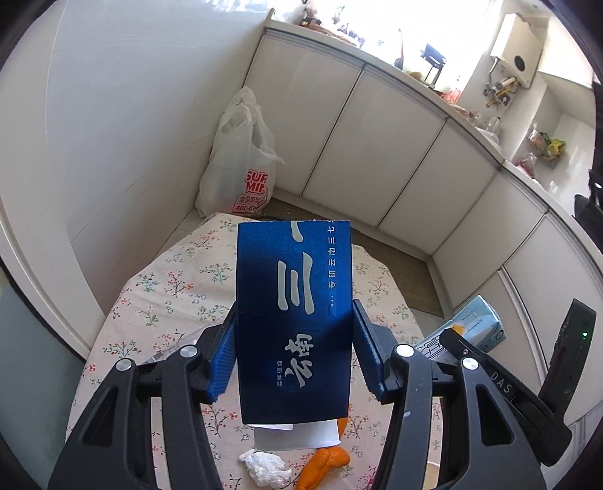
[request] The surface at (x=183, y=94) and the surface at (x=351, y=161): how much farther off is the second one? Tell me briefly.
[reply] 489 mm more distance.
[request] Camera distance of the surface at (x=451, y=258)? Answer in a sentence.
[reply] The depth is 1004 mm.
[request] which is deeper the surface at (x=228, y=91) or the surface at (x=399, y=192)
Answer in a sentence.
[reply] My answer is the surface at (x=399, y=192).
